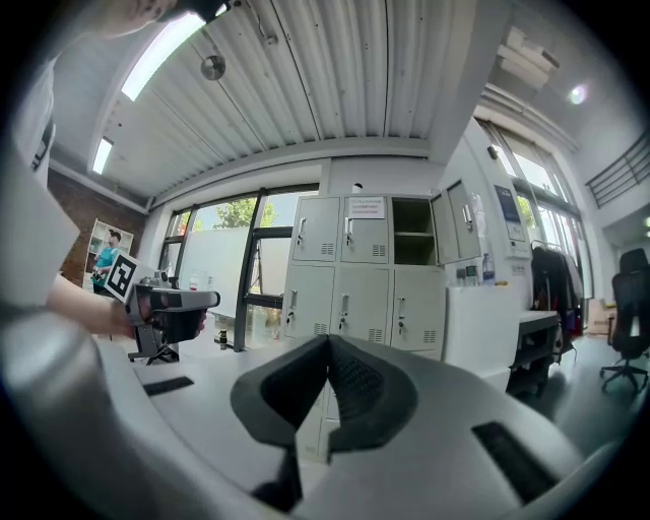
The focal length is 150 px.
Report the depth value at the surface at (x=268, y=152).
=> 65.8in
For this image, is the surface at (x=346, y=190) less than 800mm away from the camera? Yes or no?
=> no
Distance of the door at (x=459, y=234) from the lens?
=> 24.1in
